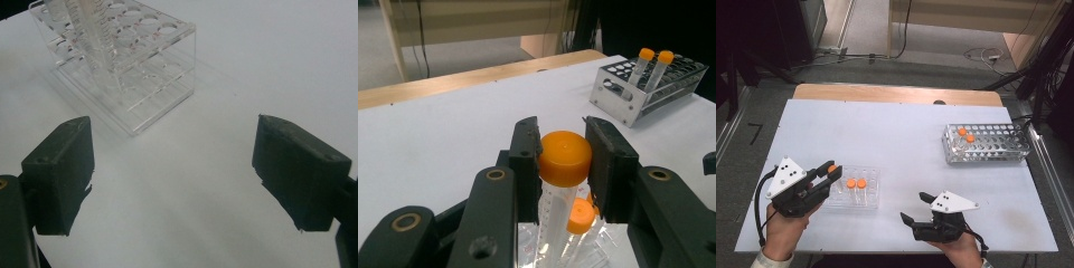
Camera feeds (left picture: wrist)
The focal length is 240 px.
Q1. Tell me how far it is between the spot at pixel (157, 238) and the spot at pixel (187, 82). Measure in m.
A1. 0.158

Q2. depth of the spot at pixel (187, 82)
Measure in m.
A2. 0.257

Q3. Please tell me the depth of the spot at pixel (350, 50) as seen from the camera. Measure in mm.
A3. 282

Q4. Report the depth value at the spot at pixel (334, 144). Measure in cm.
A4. 20.9

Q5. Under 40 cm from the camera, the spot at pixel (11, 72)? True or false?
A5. true

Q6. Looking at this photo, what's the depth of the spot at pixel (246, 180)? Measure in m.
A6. 0.191

